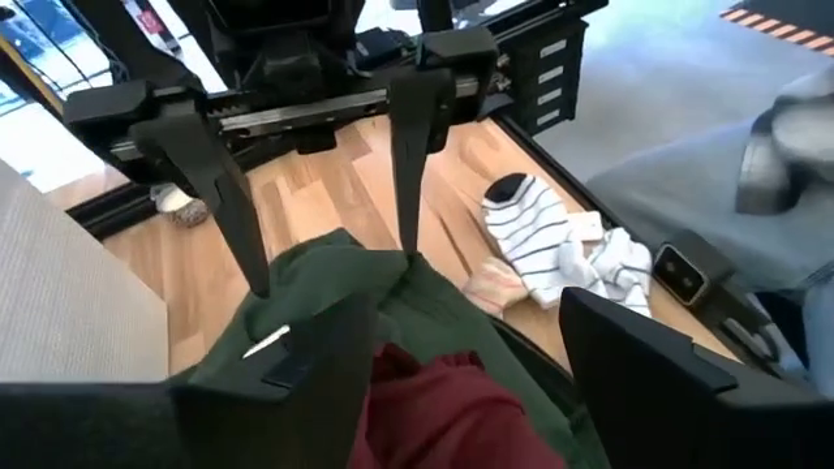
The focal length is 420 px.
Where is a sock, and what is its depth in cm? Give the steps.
Position in the image: (525, 213)
Opposite edges: (507, 260), (570, 229)
Apparent span = √((570 - 507)² + (260 - 229)²) = 70 px
Real span ≈ 6.8 cm
Distance = focal length · real span / apparent span = 420 · 6.8 / 70 = 40.8 cm
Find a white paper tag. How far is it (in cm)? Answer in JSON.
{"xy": [587, 222], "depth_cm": 41.7}
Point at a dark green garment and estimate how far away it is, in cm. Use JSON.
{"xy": [329, 269], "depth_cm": 29.8}
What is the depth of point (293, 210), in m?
0.535
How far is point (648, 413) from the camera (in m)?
0.069
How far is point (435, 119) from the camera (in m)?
0.204
